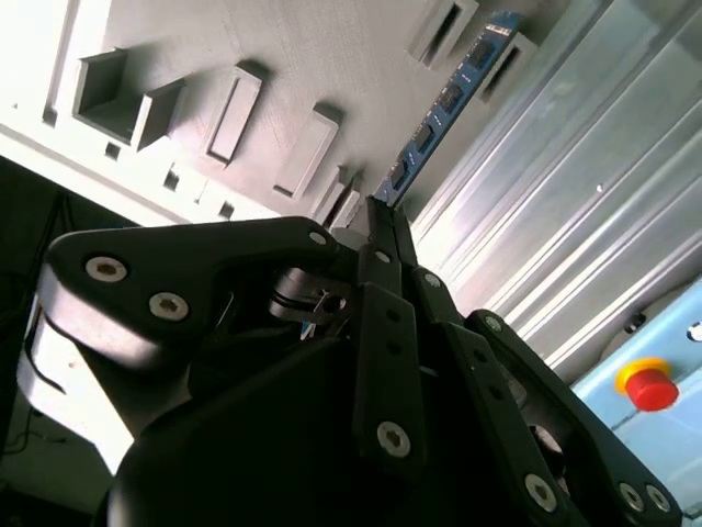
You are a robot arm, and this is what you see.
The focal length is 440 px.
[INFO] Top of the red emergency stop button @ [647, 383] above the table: 5.3 centimeters
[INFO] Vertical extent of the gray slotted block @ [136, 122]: 4.2 centimeters
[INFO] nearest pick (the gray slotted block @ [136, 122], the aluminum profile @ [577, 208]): the gray slotted block
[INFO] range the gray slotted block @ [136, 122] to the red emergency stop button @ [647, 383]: 35.0 centimeters
